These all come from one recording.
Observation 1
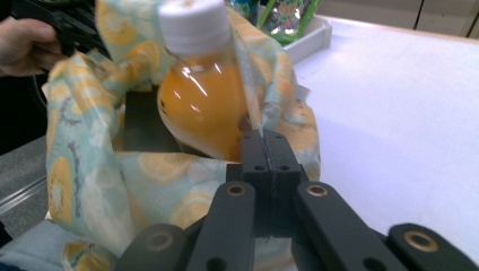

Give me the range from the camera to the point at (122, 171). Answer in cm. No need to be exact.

12

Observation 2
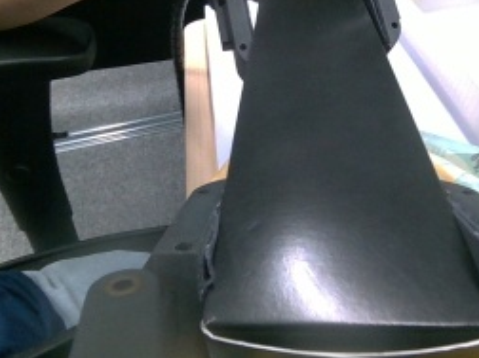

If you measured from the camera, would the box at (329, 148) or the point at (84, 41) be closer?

box at (329, 148)

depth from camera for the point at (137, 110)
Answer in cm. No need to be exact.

157

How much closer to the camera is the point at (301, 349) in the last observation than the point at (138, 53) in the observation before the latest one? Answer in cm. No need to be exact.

8

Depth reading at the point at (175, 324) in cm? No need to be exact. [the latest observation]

8

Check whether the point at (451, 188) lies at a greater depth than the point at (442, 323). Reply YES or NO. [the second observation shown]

YES.

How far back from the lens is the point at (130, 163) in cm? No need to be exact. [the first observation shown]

12

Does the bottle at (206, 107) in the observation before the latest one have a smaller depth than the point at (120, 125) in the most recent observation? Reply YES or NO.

YES.

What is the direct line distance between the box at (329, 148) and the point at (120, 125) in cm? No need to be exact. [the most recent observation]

150

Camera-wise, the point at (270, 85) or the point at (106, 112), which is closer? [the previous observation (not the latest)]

point at (106, 112)

